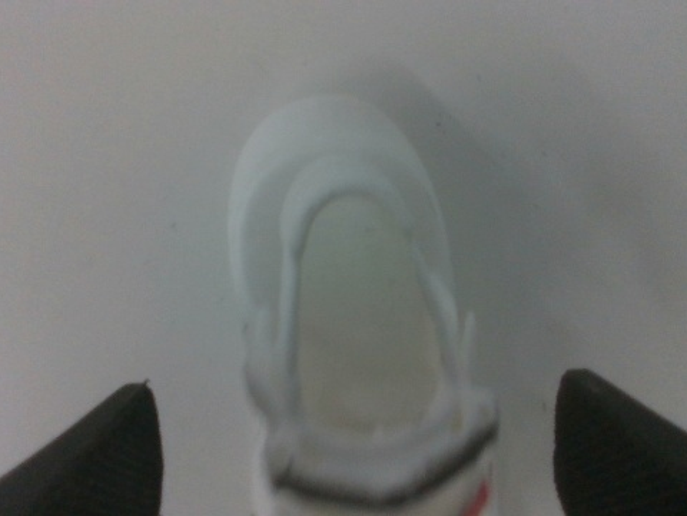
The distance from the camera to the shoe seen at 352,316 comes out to 0.167m.
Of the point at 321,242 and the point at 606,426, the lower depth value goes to the point at 606,426.
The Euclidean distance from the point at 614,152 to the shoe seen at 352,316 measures 0.080m.
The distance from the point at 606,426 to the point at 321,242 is 0.086m.
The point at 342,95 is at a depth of 0.159m.
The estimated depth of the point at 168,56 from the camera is 0.155m.
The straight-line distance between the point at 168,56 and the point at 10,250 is 0.061m.
